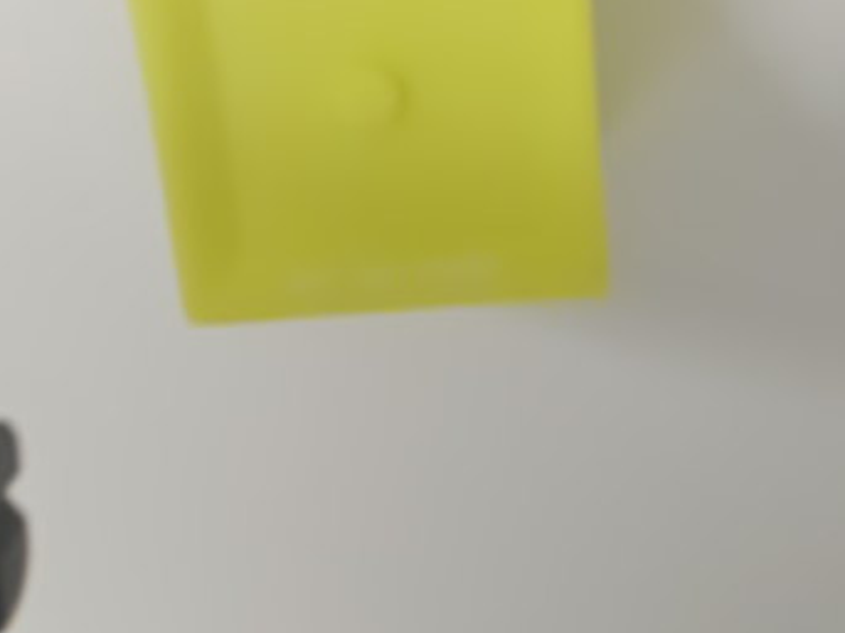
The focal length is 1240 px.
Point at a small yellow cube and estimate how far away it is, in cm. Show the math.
Pixel: (363, 18)
Opposite edges: (151, 93), (591, 62)
Size in the image = sqrt((591 - 151)^2 + (93 - 62)^2) = 441 px
Physical size ≈ 5.3 cm
Distance from the camera = focal length * physical size / size in the image = 1240 * 5.3 / 441 = 14.9 cm
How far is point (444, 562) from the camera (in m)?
0.23
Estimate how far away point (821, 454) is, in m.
0.22
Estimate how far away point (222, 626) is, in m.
0.23
